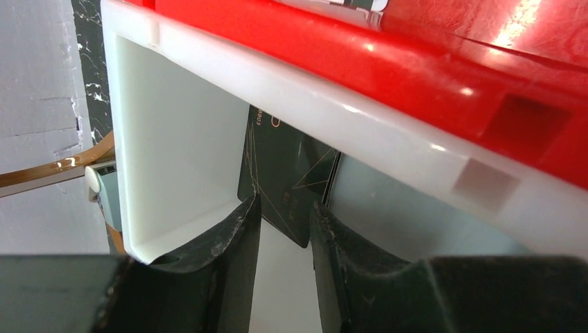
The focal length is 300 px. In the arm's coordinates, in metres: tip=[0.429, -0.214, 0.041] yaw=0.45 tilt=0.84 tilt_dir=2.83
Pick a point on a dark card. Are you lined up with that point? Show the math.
Dark card: at (288, 163)
Where the gripper would land if lowered straight down: (301, 195)
Error right in the picture ≈ -0.008 m
Error up in the picture ≈ 0.016 m
Picture right, in the arm's axes = (cos(yaw), sin(yaw)) = (cos(0.45), sin(0.45)) = (0.900, 0.435)
Picture up, in the arm's axes = (-sin(yaw), cos(yaw)) = (-0.435, 0.900)
Move = error right × picture right + error up × picture up = -0.008 × (0.900, 0.435) + 0.016 × (-0.435, 0.900) = (-0.014, 0.011) m
New position = tip + move = (0.429, -0.214) + (-0.014, 0.011) = (0.415, -0.203) m
Length of the move = √((-0.014)² + 0.011²) = 0.018 m
Lined up (within 0.02 m)? 0.018 < 0.02, so yes
